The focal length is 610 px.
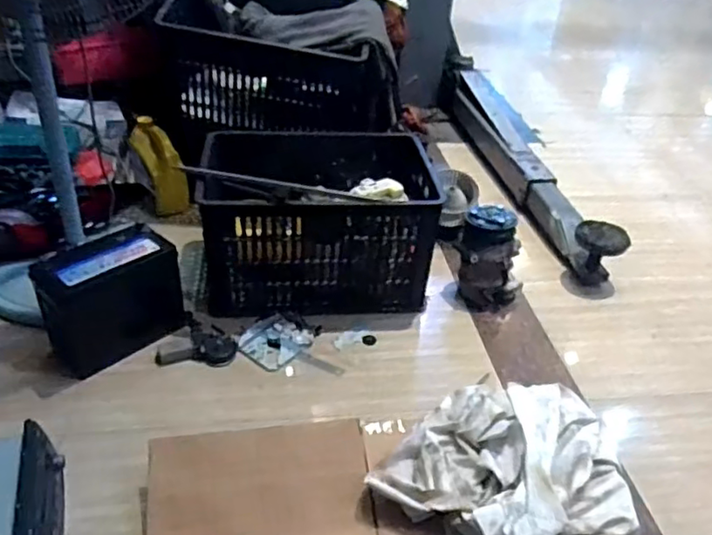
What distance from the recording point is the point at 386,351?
129.1cm

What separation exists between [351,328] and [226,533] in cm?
54.2

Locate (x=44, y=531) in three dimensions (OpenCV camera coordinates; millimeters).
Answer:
(-425, 359, 834)

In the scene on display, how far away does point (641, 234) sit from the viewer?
181.6 centimetres

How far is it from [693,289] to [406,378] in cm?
81.6

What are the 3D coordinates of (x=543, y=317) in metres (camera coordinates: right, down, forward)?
(0.432, 0.115, 1.412)

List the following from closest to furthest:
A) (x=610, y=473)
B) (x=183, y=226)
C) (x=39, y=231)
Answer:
(x=610, y=473), (x=39, y=231), (x=183, y=226)

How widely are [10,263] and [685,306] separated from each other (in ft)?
5.245

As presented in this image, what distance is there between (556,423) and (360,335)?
18.08 inches

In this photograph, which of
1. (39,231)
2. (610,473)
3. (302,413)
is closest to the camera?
(610,473)

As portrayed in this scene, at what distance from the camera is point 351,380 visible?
1.207 metres

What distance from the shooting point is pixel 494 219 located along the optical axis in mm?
1352

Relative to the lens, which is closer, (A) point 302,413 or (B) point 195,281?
(A) point 302,413

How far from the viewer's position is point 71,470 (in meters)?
0.979

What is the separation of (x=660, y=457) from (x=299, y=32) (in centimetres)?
124.0

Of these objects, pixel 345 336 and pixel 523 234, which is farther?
pixel 523 234

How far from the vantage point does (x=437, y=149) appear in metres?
2.178

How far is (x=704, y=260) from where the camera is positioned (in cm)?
172.5

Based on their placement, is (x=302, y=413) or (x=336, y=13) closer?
(x=302, y=413)

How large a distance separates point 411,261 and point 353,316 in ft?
0.603

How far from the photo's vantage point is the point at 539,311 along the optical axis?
1.428 meters

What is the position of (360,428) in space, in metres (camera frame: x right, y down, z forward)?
(0.008, 0.267, 1.017)

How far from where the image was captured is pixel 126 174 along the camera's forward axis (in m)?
1.795
